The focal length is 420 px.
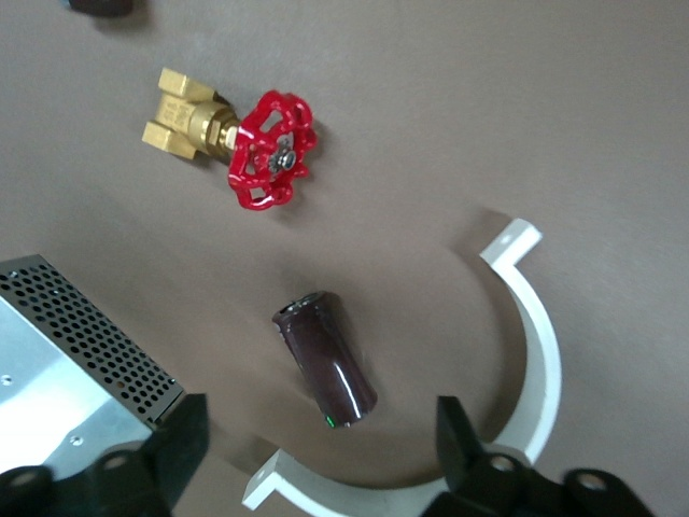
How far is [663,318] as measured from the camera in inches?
8.26

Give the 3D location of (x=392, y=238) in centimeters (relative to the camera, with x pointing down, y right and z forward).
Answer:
(-1.2, 2.2, 21.0)

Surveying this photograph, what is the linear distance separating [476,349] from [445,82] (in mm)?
134

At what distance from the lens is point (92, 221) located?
0.22 meters

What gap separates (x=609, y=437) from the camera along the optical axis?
22.3cm

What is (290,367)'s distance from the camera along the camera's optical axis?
0.742ft

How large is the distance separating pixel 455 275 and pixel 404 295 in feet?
0.09

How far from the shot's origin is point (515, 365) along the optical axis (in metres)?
0.22

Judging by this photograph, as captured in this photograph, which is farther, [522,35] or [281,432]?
[281,432]

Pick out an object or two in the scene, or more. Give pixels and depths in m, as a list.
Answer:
- capacitor [324,359]: 0.200 m
- white curved bracket [535,367]: 0.204 m
- red valve [275,149]: 0.163 m

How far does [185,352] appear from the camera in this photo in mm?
228

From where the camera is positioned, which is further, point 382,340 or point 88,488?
point 382,340

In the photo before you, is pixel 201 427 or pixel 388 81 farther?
pixel 388 81

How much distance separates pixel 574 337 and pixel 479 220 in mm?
79

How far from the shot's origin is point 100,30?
199 mm

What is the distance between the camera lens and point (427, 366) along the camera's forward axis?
0.726 feet

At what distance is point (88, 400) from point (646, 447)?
0.29 metres

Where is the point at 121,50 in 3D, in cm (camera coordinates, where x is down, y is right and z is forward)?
(-10.3, -11.0, 20.1)
